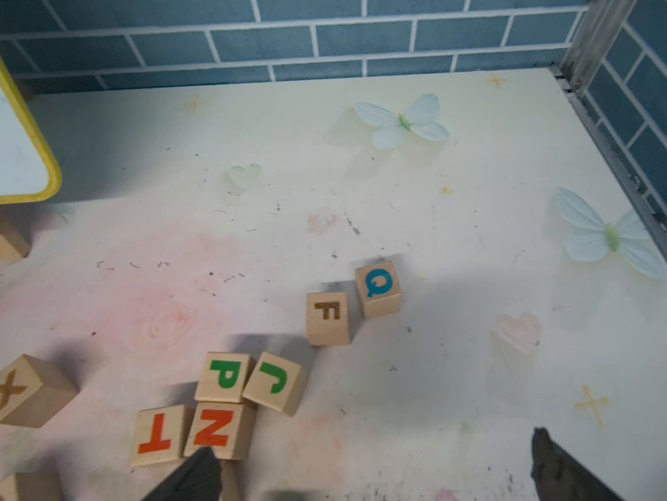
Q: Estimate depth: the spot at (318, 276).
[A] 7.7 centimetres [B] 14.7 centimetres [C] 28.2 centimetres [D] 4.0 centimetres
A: C
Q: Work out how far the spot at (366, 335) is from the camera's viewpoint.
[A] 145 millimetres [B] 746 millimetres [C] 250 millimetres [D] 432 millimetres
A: C
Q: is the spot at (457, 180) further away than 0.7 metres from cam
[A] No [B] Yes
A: A
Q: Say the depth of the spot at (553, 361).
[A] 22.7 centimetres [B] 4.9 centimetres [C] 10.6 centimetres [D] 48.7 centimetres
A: A
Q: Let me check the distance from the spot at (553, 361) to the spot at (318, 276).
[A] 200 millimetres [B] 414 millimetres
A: A
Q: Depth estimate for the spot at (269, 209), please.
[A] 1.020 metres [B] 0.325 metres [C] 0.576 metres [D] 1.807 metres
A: B
